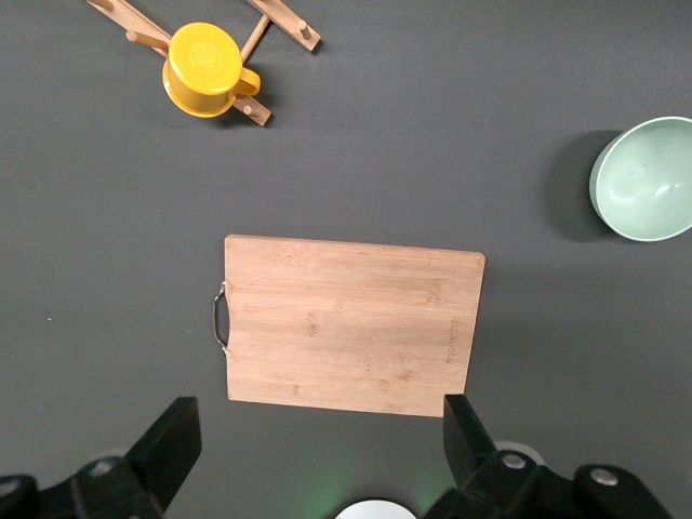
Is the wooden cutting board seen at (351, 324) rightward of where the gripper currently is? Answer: Yes.
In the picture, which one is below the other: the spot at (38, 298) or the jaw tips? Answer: The jaw tips.
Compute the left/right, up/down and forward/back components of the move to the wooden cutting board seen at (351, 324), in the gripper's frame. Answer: Right by 13 mm, down by 53 mm, forward by 393 mm.
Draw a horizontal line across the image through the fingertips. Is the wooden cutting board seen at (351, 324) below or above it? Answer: Above.
